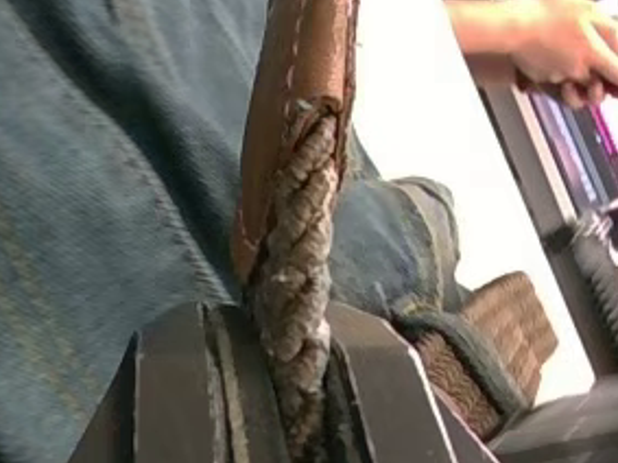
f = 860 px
The spot at pixel (197, 173) and the limp dark-brown braided belt at (295, 217) are 0.13 metres apart.
From the lens, the limp dark-brown braided belt at (295, 217) is about 0.07 metres away.
Looking through the camera, the spot at pixel (197, 173) is about 0.20 metres away.
The picture puts the spot at pixel (298, 435) at a depth of 0.07 metres.
The distance separating the spot at pixel (536, 426) and the spot at pixel (7, 448) is roughly 0.11 metres.
Checking the spot at pixel (398, 309) against the spot at pixel (282, 389), the farther from the camera turns out to be the spot at pixel (398, 309).
